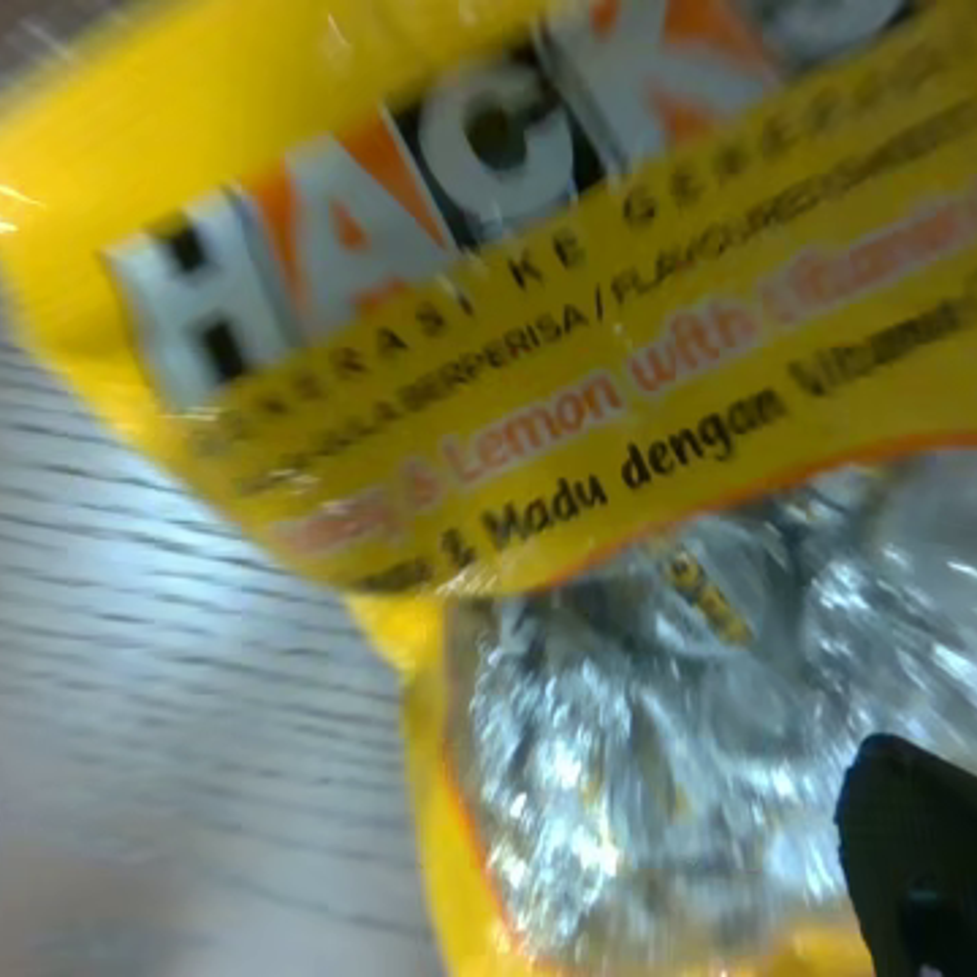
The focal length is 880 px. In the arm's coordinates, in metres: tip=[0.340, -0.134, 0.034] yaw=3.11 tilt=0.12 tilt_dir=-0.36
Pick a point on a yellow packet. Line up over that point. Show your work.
Yellow packet: at (563, 297)
Where the gripper would land: (427, 682)
Gap right in the picture ~ 0.013 m
Gap up in the picture ~ 0.051 m
Picture right, in the arm's axes = (cos(yaw), sin(yaw)) = (cos(3.11), sin(3.11)) = (-1.000, 0.032)
Picture up, in the arm's axes = (-sin(yaw), cos(yaw)) = (-0.032, -1.000)
Move = gap right * picture right + gap up * picture up = 0.013 * (-1.000, 0.032) + 0.051 * (-0.032, -1.000) = (-0.015, -0.051) m
New position = tip + move = (0.340, -0.134) + (-0.015, -0.051) = (0.325, -0.185) m
Distance to move = sqrt((-0.015)**2 + (-0.051)**2) = 0.053 m
Lined up already (within 0.02 m)? 0.053 >= 0.02, so no
